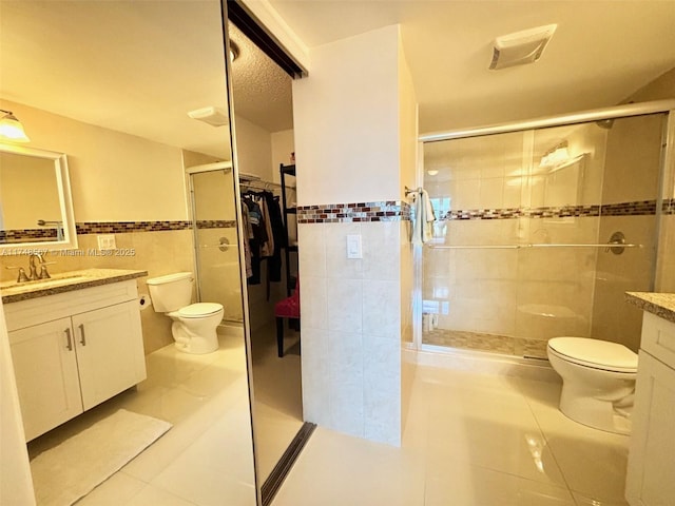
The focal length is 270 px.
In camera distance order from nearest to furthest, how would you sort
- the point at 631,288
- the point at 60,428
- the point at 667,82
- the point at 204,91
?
the point at 60,428 < the point at 204,91 < the point at 667,82 < the point at 631,288

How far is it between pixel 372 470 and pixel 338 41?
2170mm

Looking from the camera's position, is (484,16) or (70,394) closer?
(70,394)

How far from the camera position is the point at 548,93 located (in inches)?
80.2

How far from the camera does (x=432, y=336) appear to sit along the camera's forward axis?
8.49 feet

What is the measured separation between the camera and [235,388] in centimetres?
127

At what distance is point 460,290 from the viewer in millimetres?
2893

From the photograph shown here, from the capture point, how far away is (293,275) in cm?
304

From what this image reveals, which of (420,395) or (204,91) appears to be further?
(420,395)

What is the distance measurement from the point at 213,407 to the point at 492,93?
2727 millimetres

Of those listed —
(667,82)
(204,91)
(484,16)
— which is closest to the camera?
(204,91)

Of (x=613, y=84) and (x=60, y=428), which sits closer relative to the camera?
(x=60, y=428)

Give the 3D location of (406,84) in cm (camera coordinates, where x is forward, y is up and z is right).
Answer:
(155, 97, 40)

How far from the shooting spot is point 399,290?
1385 mm

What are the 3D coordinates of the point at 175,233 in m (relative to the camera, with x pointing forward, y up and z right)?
(1.08, 0.08, -0.65)

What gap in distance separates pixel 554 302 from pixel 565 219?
0.79 m

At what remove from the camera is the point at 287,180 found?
120 inches

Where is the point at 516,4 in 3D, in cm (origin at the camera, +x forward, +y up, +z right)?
(121, 111, 80)

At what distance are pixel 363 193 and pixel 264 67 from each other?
120cm

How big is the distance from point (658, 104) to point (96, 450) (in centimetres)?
343

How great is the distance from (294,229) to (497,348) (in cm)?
230

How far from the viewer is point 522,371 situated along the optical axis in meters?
2.10

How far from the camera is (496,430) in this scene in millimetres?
1573
